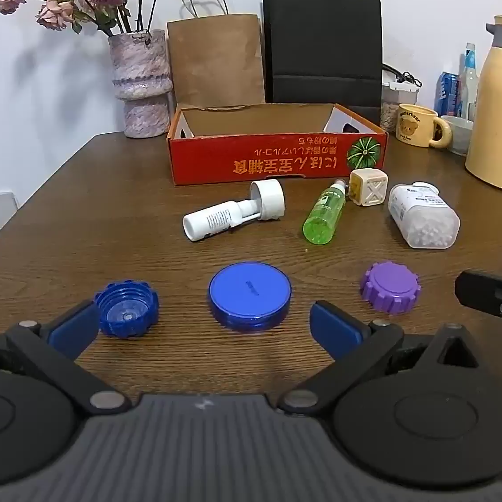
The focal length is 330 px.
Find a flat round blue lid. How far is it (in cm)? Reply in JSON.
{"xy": [249, 295], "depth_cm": 25.4}
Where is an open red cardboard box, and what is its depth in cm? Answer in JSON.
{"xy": [274, 156], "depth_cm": 45.5}
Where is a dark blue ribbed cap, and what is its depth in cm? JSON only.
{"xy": [127, 307], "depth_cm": 25.2}
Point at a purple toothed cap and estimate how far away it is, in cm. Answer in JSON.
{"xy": [390, 286], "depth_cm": 24.2}
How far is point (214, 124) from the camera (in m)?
0.657
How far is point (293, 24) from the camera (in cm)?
58.3
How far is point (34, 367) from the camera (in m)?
0.068
